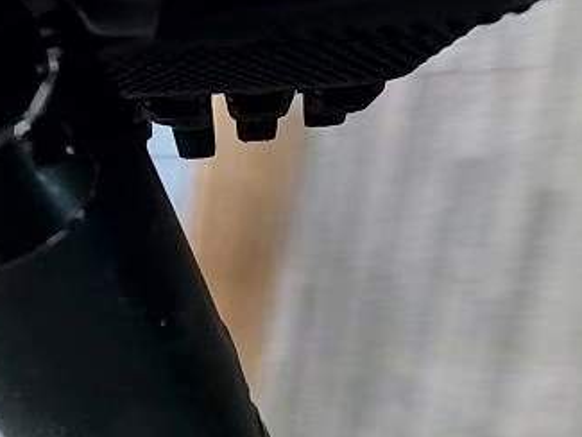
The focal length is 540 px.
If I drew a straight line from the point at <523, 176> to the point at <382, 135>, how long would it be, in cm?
19.7 cm
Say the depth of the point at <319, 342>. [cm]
82.7 cm
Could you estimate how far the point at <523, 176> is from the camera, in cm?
66.8 cm
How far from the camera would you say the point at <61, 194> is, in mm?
50 mm
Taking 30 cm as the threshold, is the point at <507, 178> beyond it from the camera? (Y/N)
Y
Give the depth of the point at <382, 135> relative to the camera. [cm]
79.5 cm
